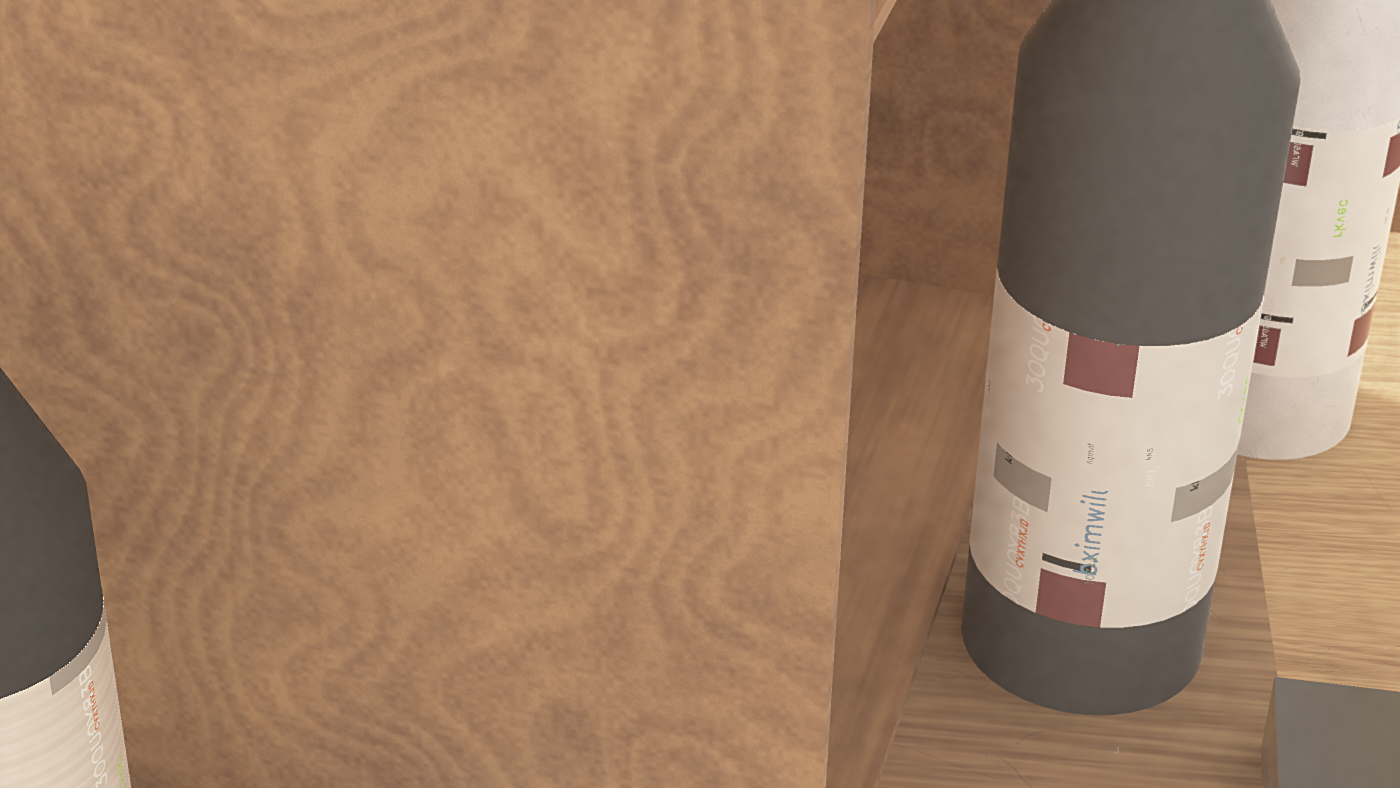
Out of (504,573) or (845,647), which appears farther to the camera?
(845,647)

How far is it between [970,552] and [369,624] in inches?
9.74

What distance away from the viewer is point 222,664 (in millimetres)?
773

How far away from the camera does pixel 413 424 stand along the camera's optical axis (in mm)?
699

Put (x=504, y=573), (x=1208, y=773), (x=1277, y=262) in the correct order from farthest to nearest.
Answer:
(x=1277, y=262) > (x=1208, y=773) > (x=504, y=573)

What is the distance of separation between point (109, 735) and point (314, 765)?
0.329ft

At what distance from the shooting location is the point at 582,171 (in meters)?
0.637

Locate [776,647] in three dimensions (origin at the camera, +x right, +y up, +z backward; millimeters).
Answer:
(21, -71, -705)

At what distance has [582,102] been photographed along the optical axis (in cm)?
62.6

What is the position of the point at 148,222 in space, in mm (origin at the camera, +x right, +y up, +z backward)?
(-151, 47, -687)

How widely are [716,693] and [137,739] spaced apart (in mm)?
203

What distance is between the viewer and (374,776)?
0.780m

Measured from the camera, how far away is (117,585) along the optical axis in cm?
76.7

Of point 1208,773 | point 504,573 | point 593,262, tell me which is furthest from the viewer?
point 1208,773

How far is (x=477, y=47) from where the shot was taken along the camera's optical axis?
0.627m

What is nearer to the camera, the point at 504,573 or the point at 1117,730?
the point at 504,573

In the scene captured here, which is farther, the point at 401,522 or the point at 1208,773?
the point at 1208,773

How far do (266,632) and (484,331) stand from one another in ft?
0.471

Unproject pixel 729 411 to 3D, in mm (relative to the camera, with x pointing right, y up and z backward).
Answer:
(8, -5, -665)

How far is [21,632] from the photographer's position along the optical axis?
2.128 feet

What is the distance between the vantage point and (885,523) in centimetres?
96.5

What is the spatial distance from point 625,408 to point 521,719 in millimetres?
124

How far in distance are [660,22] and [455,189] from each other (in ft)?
0.258
